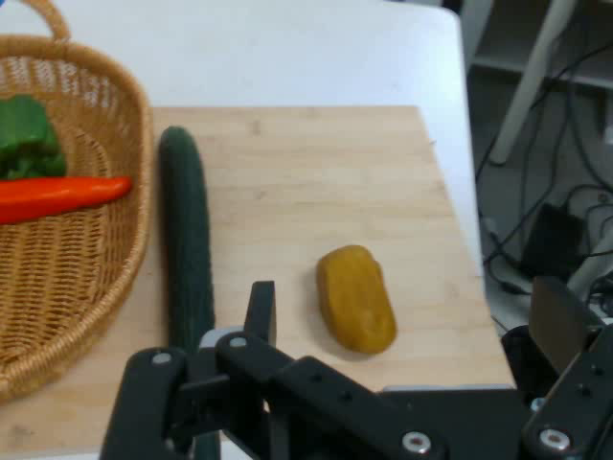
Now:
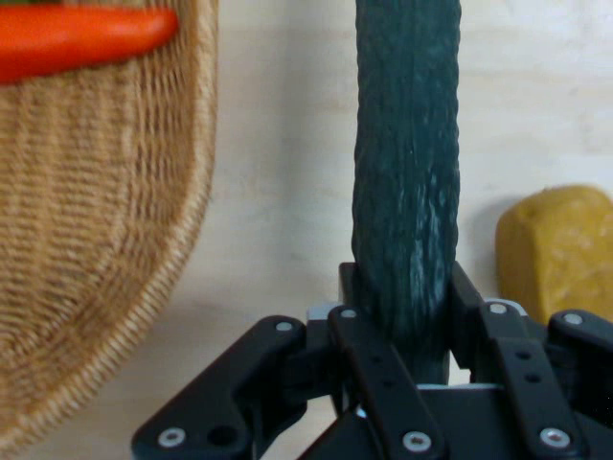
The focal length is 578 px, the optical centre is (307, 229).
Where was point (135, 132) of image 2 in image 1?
[105, 240]
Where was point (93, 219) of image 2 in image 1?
[77, 285]
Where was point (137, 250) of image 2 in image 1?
[103, 298]
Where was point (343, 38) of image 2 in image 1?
[227, 191]
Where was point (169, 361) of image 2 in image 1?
[120, 361]
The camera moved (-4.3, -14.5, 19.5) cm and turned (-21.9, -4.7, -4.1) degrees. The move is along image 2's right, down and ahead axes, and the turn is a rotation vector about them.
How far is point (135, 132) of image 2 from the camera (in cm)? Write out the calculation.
In image 1: (105, 240)
Lens distortion: small
Corrected for the turn = (105, 240) rotated by (21.9, 4.7, 4.1) degrees = (153, -2)
Parallax in y = -2 - 132 = -134 px
Pixels from centre = -2 - 229 = -231 px
Depth = (focal length · move down - pixels from centre · move ahead) / parallax = (578 · (-14.5) - (-231) · 19.5) / (-134) = (-8381 - (-4504.5)) / (-134) = -3876.5 / (-134) = 28.9 cm
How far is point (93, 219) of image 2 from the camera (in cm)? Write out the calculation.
In image 1: (77, 285)
Lens distortion: small
Corrected for the turn = (77, 285) rotated by (21.9, 4.7, 4.1) degrees = (127, 45)
Parallax in y = 45 - 219 = -174 px
Pixels from centre = 45 - 229 = -184 px
Depth = (focal length · move down - pixels from centre · move ahead) / parallax = (578 · (-14.5) - (-184) · 19.5) / (-174) = (-8381 - (-3588)) / (-174) = -4793 / (-174) = 27.5 cm
